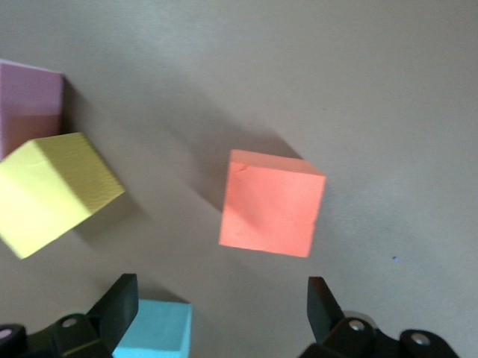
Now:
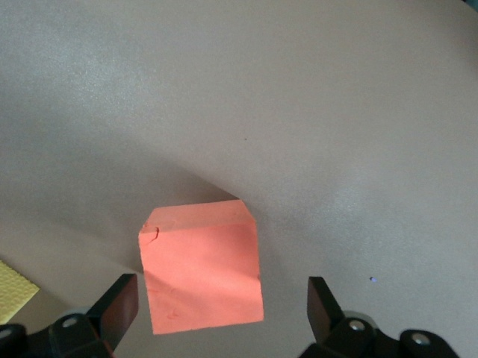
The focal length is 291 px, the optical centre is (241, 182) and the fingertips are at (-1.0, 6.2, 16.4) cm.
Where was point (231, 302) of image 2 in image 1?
[286, 236]
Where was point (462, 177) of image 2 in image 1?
out of view
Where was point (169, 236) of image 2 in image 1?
[253, 171]
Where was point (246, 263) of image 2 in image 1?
[307, 209]
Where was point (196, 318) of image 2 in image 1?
[256, 240]
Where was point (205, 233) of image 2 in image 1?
[282, 176]
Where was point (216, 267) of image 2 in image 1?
[283, 205]
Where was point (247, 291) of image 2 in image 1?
[302, 230]
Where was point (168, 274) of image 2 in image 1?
[245, 200]
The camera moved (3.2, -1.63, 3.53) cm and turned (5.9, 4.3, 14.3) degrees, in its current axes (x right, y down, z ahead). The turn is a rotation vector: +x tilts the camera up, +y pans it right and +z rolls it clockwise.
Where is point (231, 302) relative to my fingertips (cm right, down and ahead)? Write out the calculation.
Match in image 1: (286, 236)
Lens distortion: small
Without the rotation = (286, 236) rotated by (-5.9, -4.3, -14.3) degrees = (281, 256)
Shift in x = 281 - 231 = 50 px
Pixels from centre = 281 - 241 = 40 px
Depth = (focal length * move right - pixels from centre * move ahead) / shift = (291 * 3.2 - 40 * 3.53) / 50 = (931.2 - 141.2) / 50 = 790 / 50 = 15.8 cm
Right of the camera = (x - centre x) * depth / focal length = (231 - 241) * 15.8 / 291 = -0.5 cm
Down from the camera = (y - centre y) * depth / focal length = (302 - 182) * 15.8 / 291 = 6.5 cm
From the fingertips = (right, down, depth) - fingertips = (-0.5, 6.5, 15.8) - (-1.0, 6.2, 16.4) = (0.5, 0.3, -0.6) cm
Would closing now pinch that exact spot? yes
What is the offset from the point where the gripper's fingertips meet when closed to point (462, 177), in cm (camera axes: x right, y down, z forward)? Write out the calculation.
Match in image 1: out of view, so can't triangulate
Depth: about 23.3 cm
Right of the camera: about 18.0 cm
Down from the camera: about -0.3 cm
From the fingertips = (right, down, depth) - fingertips = (18.0, -0.3, 23.3) - (-1.0, 6.2, 16.4) = (19.0, -6.5, 6.9) cm
Would closing now pinch that exact spot? no
